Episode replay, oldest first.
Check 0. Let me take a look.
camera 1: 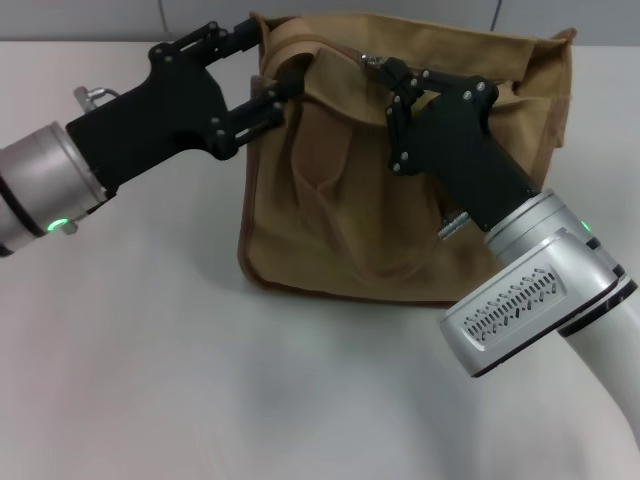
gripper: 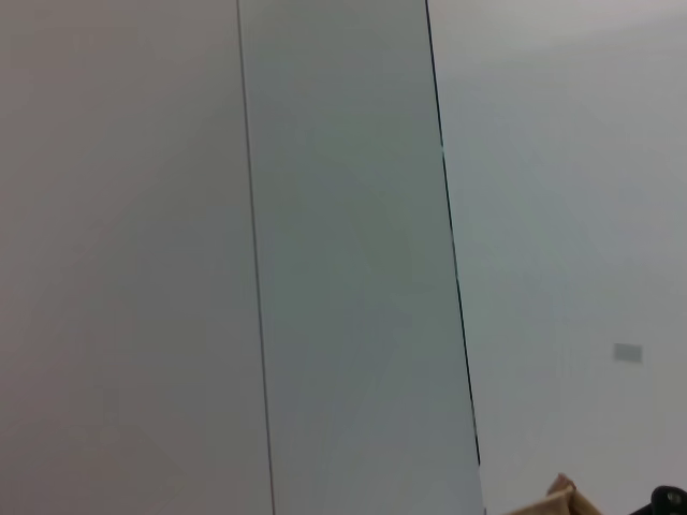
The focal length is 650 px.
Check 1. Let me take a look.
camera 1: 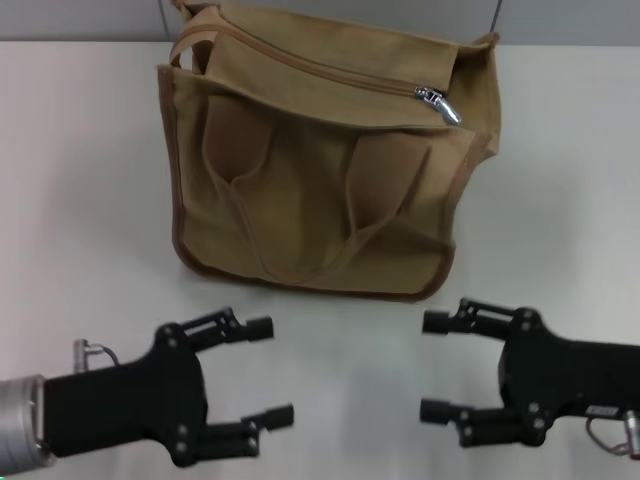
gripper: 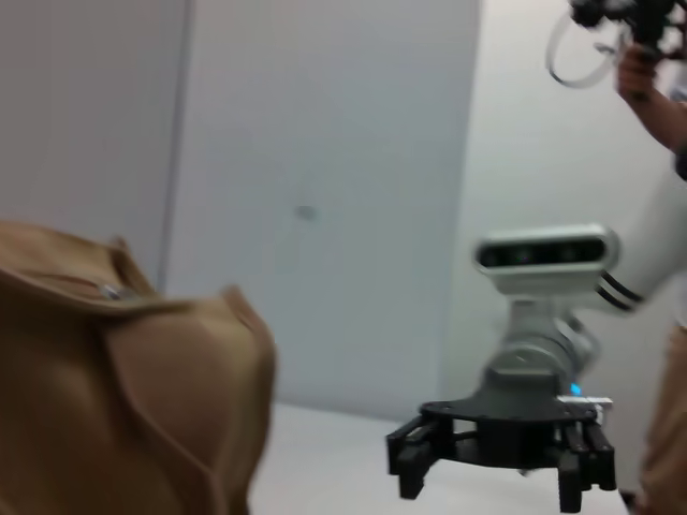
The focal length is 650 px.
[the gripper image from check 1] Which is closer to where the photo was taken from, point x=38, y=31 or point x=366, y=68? point x=38, y=31
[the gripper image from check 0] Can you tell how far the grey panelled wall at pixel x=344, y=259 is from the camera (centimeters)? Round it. 67
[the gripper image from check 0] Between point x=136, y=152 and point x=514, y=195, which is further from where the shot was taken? point x=514, y=195
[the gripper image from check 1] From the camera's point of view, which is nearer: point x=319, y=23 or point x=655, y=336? point x=319, y=23
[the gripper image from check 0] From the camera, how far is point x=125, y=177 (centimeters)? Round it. 46
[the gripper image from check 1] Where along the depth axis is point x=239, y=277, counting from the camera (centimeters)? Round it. 90
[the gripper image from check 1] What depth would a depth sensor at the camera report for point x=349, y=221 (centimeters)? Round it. 87
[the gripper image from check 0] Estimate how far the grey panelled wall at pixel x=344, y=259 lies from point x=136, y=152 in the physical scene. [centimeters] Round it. 26
